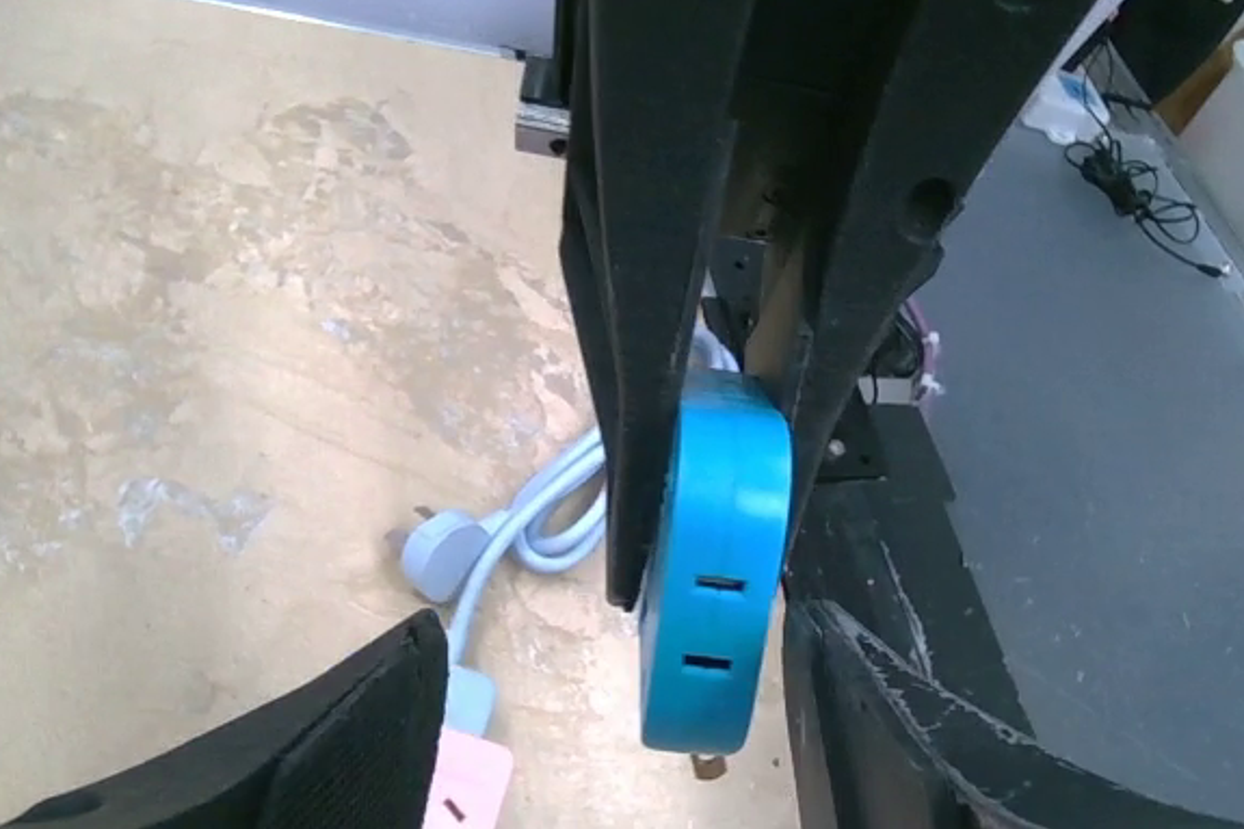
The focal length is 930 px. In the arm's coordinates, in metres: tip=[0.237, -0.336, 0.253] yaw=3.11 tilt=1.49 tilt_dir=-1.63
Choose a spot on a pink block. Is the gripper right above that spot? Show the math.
Pink block: at (470, 786)
Spot straight below the gripper: (628, 617)
Gap right in the image: about -0.007 m
Gap up in the image: about 0.019 m (measured in the arm's xy plane; from this camera angle, the point appears below the landing spot)
Image right, in the arm's axes = (cos(yaw), sin(yaw)) = (cos(3.11), sin(3.11)) = (-1.000, 0.032)
Image up, in the arm's axes = (-sin(yaw), cos(yaw)) = (-0.032, -1.000)
Move = gap right * image right + gap up * image up = -0.007 * (-1.000, 0.032) + 0.019 * (-0.032, -1.000) = (0.006, -0.019) m
New position = tip + move = (0.237, -0.336) + (0.006, -0.019) = (0.243, -0.355) m
Length of the move = sqrt(0.006^2 + (-0.019)^2) = 0.01992 m
Lined up (within 0.02 m)? 0.01992 < 0.02, so yes
